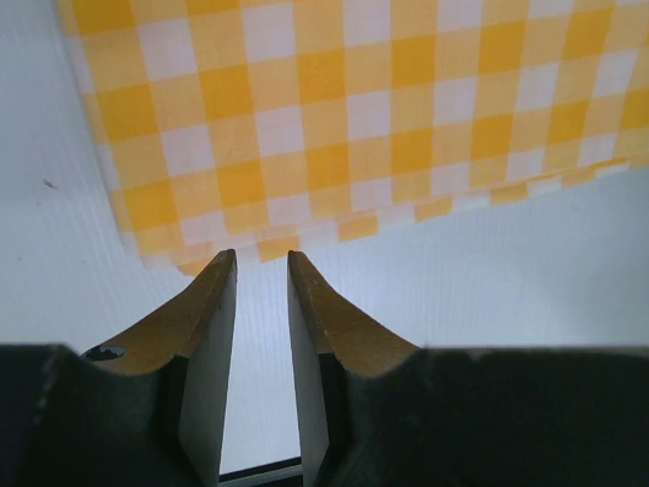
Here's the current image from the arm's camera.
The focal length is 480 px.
From the wrist camera view, how far is the cloth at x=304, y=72 from the fingertips? Answer in inches.
5.0 inches
